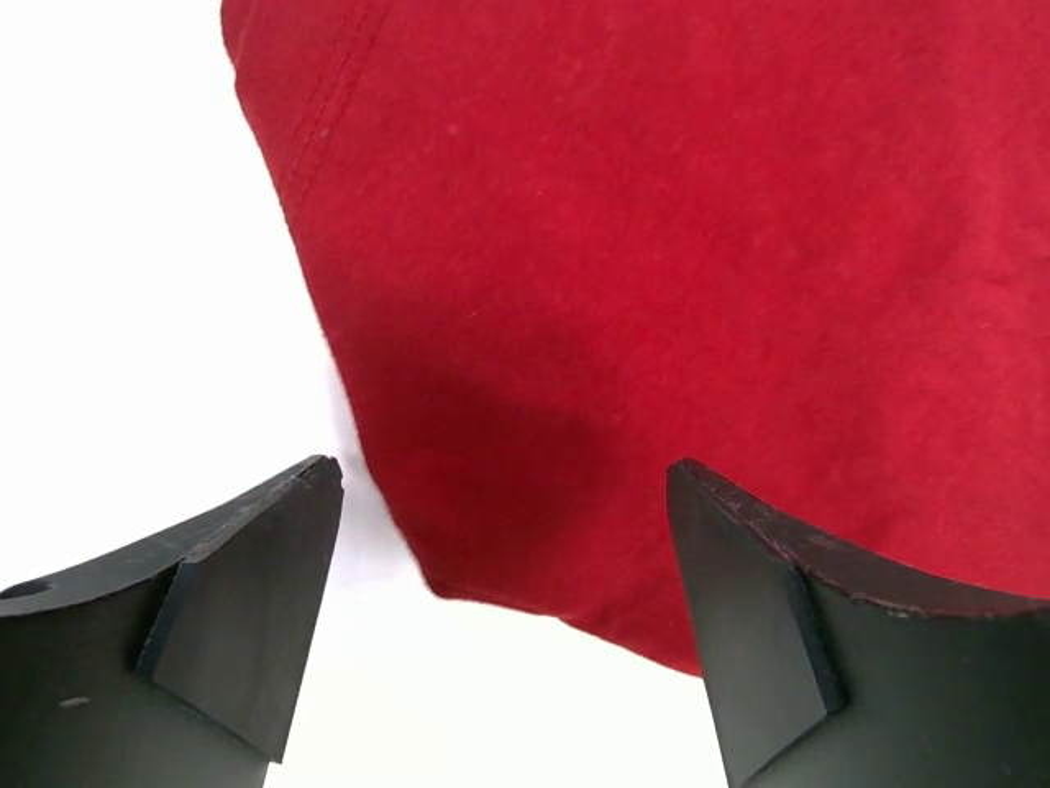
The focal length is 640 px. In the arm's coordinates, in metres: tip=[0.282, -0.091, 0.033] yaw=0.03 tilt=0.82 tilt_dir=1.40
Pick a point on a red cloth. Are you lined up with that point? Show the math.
Red cloth: pixel (614, 238)
Spot straight below the gripper: (492, 458)
Gap right in the picture ≈ 0.033 m
Gap up in the picture ≈ 0.056 m
Picture right, in the arm's axes = (cos(yaw), sin(yaw)) = (cos(0.03), sin(0.03)) = (1.000, 0.030)
Picture up, in the arm's axes = (-sin(yaw), cos(yaw)) = (-0.030, 1.000)
Move = gap right · picture right + gap up · picture up = 0.033 · (1.000, 0.030) + 0.056 · (-0.030, 1.000) = (0.031, 0.057) m
Goal = tip + move = (0.282, -0.091) + (0.031, 0.057) = (0.313, -0.034) m
Distance to move = √(0.031² + 0.057²) = 0.065 m
Lined up (within 0.02 m)? 0.065 ≥ 0.02, so no
